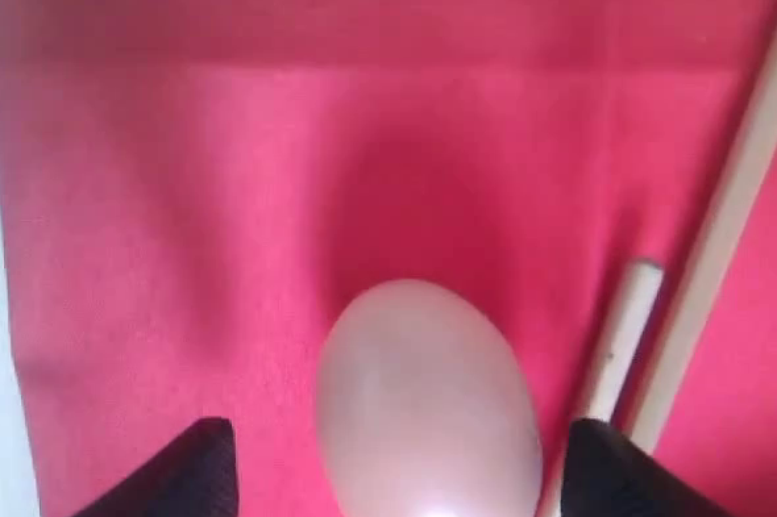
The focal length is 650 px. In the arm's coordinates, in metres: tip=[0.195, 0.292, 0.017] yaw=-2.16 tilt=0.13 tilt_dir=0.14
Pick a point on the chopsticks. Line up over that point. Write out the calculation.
Chopsticks: pixel (718, 257)
Going straight down, the gripper lands at: (405, 466)
Error right in the picture ≈ 0.061 m
Error up in the picture ≈ 0.036 m
Picture right, in the arm's axes = (cos(yaw), sin(yaw)) = (cos(-2.16), sin(-2.16)) = (-0.556, -0.831)
Picture up, in the arm's axes = (-sin(yaw), cos(yaw)) = (0.831, -0.556)
Move = error right × picture right + error up × picture up = 0.061 × (-0.556, -0.831) + 0.036 × (0.831, -0.556) = (-0.004, -0.071) m
Target = tip + move = (0.195, 0.292) + (-0.004, -0.071) = (0.191, 0.221) m
Distance to move = √((-0.004)² + (-0.071)²) = 0.071 m
Already lined up (within 0.02 m)? 0.071 ≥ 0.02, so no
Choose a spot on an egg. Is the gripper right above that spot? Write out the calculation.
Egg: pixel (426, 429)
Going straight down, the gripper lands at: (405, 466)
Error right in the picture ≈ 0.004 m
Error up in the picture ≈ 0.011 m
Picture right, in the arm's axes = (cos(yaw), sin(yaw)) = (cos(-2.16), sin(-2.16)) = (-0.556, -0.831)
Picture up, in the arm's axes = (-sin(yaw), cos(yaw)) = (0.831, -0.556)
Move = error right × picture right + error up × picture up = 0.004 × (-0.556, -0.831) + 0.011 × (0.831, -0.556) = (0.007, -0.009) m
Target = tip + move = (0.195, 0.292) + (0.007, -0.009) = (0.202, 0.283) m
Distance to move = √(0.007² + (-0.009)²) = 0.011 m
Lined up (within 0.02 m)? 0.011 < 0.02, so yes
